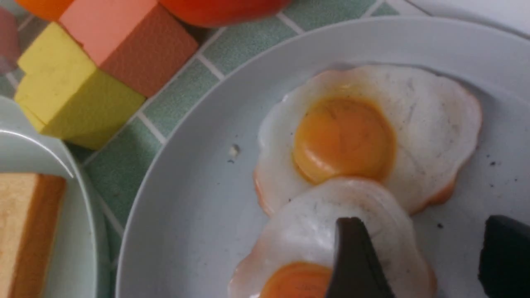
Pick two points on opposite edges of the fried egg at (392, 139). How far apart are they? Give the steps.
Physical size ≈ 8.7 cm
Edge pixels: (258, 141), (477, 138)
Size in pixels = √((477 - 258)² + (141 - 138)²) = 219 px
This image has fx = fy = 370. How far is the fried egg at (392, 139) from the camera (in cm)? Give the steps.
Distance from the camera = focal length × physical size / size in pixels = 370 × 8.7 / 219 = 14.7 cm
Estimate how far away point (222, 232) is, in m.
0.16
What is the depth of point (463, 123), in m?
0.15
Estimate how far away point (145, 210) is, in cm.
15.7
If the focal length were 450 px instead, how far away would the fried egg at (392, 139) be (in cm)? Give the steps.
Distance from the camera = focal length × physical size / size in pixels = 450 × 8.7 / 219 = 17.9 cm
